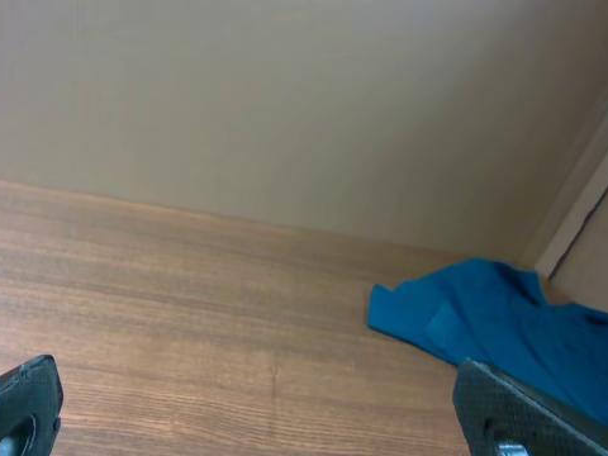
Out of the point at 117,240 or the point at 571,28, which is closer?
the point at 117,240

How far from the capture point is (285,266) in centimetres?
52.9

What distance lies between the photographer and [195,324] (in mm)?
385

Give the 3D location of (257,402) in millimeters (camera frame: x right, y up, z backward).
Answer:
(-37, -138, -324)

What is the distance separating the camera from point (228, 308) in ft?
1.380

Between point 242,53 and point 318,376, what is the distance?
0.386 meters

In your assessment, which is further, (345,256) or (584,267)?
(584,267)

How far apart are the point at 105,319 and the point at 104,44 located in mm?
338

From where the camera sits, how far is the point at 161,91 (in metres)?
0.516

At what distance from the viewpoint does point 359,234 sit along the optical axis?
0.657m

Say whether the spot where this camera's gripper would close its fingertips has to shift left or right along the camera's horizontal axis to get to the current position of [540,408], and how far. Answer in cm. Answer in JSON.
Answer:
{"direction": "right", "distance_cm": 4.9}

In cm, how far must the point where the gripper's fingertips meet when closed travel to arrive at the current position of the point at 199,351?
28.5

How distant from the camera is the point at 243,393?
0.328m

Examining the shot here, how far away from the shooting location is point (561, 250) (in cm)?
68.3

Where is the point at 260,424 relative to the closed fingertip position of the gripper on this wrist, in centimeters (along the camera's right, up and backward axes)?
(-2.4, -11.3, -21.1)

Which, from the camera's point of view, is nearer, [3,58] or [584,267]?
[3,58]

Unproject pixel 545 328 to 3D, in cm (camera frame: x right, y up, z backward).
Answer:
(28.6, -12.0, -51.4)

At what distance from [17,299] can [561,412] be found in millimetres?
414

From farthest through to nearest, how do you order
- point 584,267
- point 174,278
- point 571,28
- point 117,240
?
point 584,267
point 571,28
point 117,240
point 174,278

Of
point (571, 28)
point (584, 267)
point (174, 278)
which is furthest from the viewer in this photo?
point (584, 267)

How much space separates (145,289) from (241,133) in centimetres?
25.2

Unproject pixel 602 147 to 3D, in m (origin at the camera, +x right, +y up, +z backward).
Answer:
(0.426, 0.116, -0.625)

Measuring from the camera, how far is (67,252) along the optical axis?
17.06 inches

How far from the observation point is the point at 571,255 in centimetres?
67.4

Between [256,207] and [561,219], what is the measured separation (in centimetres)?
48.0

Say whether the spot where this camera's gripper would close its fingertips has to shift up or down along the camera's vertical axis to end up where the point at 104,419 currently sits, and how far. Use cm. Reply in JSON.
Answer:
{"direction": "down", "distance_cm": 9.9}

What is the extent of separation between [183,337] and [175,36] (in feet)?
1.175
